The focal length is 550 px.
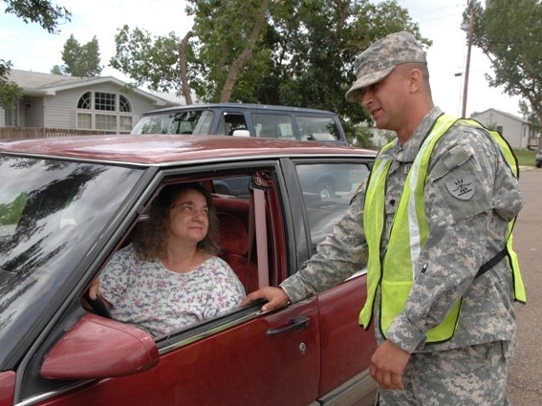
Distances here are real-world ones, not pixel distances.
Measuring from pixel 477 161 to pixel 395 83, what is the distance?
1.33 ft

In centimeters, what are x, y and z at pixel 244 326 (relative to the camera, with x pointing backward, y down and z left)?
(-212, 48, 10)

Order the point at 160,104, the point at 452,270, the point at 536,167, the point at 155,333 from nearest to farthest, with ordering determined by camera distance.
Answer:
the point at 452,270 → the point at 155,333 → the point at 160,104 → the point at 536,167

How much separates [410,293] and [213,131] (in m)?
6.70

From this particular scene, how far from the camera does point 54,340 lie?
1542 mm

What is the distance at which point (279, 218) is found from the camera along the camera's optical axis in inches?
96.8

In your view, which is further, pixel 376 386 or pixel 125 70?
pixel 125 70

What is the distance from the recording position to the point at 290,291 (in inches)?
90.0

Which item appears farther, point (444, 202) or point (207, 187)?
point (207, 187)

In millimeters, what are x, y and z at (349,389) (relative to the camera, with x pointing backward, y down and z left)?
(-2621, 887, -373)

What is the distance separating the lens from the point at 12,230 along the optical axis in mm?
1978

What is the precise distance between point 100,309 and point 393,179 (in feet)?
4.00

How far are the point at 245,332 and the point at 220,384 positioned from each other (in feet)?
0.72

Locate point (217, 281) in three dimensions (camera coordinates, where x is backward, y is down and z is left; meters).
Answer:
(-2.43, 0.35, 0.24)

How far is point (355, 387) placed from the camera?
105 inches

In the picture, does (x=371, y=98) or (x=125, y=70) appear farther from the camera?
(x=125, y=70)

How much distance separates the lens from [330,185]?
10.3ft

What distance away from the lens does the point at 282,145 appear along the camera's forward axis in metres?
2.70

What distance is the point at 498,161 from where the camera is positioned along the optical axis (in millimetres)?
1842

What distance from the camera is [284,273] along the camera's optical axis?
2.45m

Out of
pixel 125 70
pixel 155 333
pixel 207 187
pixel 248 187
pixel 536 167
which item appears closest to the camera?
pixel 155 333

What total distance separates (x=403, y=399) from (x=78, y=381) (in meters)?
1.17

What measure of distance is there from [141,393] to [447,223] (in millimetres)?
1087
